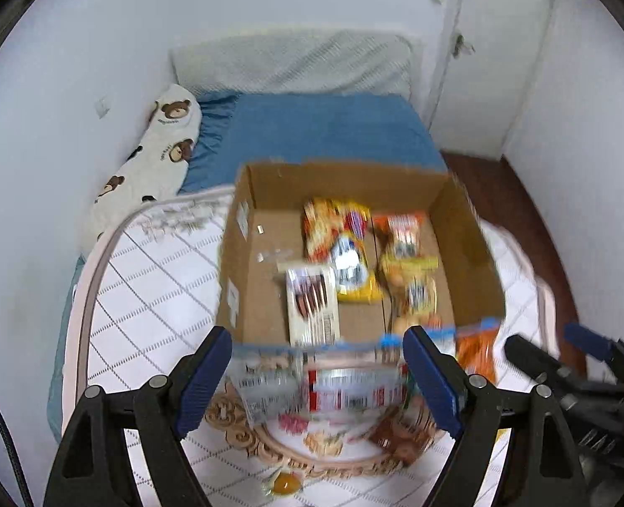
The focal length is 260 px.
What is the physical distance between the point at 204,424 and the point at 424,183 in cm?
48.9

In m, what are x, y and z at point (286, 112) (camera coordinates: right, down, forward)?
(-0.143, -0.773, 1.247)

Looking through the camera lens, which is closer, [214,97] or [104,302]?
[104,302]

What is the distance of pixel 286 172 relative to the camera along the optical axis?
1.182ft

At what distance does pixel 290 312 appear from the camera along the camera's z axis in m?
0.305

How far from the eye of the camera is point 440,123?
1.656 meters

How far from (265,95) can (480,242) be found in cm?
152.6

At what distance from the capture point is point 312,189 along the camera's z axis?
390 millimetres

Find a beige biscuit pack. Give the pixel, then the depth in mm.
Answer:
[313,305], 309 mm

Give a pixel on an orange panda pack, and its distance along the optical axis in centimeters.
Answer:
[404,236], 36.0 centimeters

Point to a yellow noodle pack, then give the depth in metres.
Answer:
(340, 251), 0.350 metres

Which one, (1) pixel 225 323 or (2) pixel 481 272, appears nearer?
(1) pixel 225 323

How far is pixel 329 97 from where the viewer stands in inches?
53.04

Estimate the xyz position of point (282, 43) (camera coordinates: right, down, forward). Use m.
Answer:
(-0.180, -1.260, 1.145)

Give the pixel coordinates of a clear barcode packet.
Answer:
(265, 386)

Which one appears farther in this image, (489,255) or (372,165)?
(372,165)

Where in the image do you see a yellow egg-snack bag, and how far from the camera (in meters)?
(415, 292), 0.319 meters

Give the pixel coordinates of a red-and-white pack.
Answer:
(352, 386)

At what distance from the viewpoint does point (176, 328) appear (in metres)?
0.305

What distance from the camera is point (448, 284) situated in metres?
0.374

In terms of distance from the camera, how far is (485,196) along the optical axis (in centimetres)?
159.7

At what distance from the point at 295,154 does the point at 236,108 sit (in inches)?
23.98

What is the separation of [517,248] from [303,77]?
1494mm
